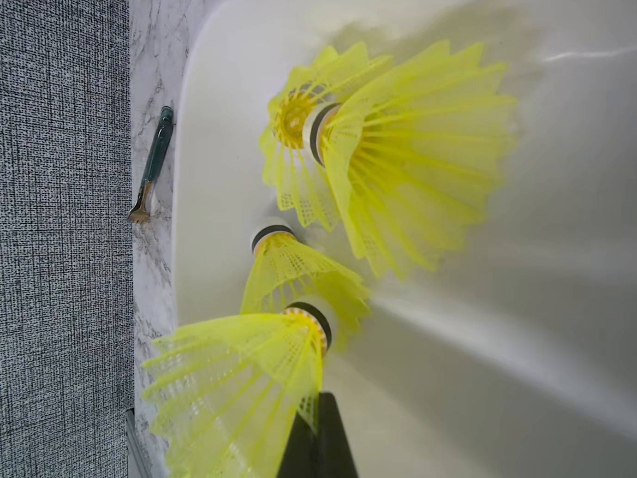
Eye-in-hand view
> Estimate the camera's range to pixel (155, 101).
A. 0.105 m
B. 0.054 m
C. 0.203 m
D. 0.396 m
D
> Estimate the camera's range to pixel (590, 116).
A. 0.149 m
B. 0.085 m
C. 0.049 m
B
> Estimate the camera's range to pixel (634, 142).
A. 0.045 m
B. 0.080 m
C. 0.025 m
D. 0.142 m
B
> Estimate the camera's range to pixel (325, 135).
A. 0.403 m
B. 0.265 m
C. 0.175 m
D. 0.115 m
D
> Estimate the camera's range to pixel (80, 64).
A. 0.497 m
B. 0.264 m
A
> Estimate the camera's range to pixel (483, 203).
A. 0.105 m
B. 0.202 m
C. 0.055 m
A
